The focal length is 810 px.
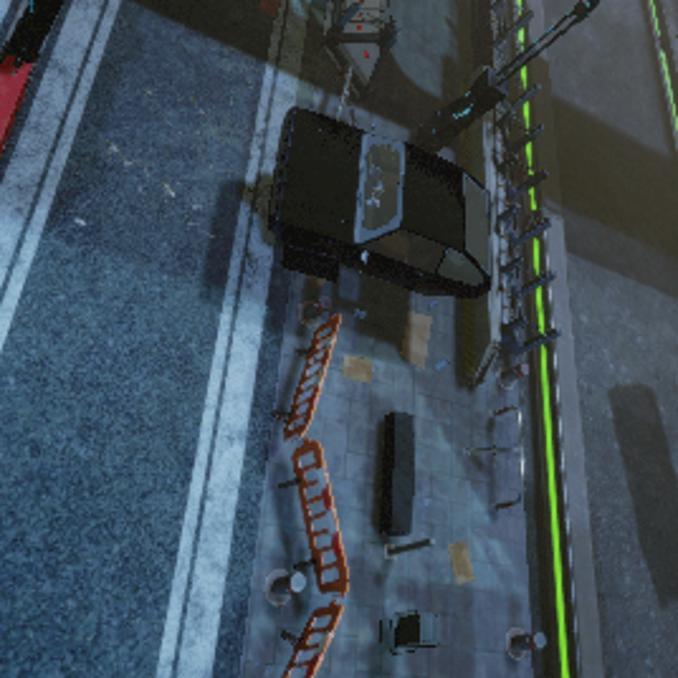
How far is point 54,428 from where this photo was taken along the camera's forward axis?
11.1m

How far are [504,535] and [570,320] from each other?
541cm

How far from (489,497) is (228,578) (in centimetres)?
487

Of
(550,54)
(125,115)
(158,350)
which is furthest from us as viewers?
(550,54)

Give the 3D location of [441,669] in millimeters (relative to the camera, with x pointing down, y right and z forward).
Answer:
(4664, 1579, 12973)

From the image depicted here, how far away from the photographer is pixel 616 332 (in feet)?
64.0

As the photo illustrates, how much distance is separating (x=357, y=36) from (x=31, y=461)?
983cm

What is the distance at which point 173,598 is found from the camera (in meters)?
11.3

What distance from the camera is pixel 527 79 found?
2067cm

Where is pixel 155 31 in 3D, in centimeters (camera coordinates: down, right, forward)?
(-544, -321, 1377)

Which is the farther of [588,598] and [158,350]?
[588,598]

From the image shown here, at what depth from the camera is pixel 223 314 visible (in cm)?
1283

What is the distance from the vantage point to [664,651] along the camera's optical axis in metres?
17.0

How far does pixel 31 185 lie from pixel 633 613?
44.8ft

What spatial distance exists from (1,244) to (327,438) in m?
5.52

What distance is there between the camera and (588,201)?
20.7 metres

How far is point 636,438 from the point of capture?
18603 millimetres

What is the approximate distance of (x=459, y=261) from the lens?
13104 millimetres

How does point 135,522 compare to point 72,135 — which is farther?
point 72,135

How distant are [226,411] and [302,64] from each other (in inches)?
279

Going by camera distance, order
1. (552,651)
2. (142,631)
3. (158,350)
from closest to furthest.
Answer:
(142,631) → (158,350) → (552,651)

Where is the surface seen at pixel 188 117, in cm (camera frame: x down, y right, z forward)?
(-383, -254, 1359)
